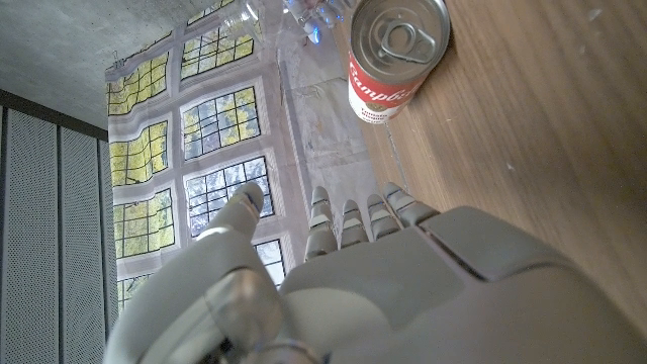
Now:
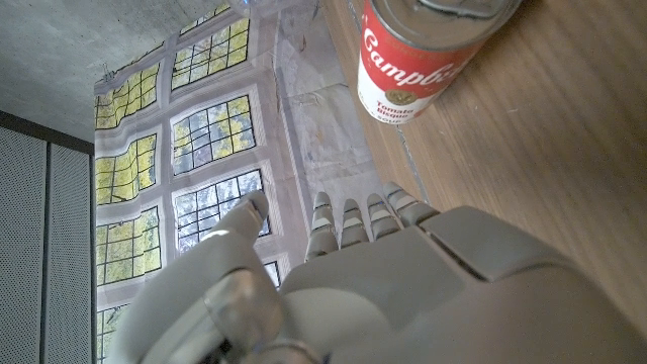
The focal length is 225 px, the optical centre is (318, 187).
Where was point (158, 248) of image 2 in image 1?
[171, 225]
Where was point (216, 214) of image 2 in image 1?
[225, 196]
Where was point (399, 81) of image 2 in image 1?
[373, 97]
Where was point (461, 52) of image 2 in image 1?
[409, 83]
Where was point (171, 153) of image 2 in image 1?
[181, 139]
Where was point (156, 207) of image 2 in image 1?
[169, 189]
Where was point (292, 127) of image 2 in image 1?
[294, 118]
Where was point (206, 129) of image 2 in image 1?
[214, 118]
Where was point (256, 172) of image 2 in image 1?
[261, 159]
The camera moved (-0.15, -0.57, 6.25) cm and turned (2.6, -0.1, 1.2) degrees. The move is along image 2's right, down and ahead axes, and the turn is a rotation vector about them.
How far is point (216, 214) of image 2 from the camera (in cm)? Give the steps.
In image 1: (225, 196)
Lens distortion: small
Without the rotation = (225, 196) rotated by (-2.6, 0.1, -1.2) degrees = (225, 208)
Disparity in x = 225 - 216 = 9 px, too small to triangulate
Depth by eye ~ 61.4 cm
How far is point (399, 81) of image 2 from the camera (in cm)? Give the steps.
In image 1: (373, 97)
Lens distortion: small, but non-square pixels can throw off triangulation
Depth by eye ~ 12.9 cm
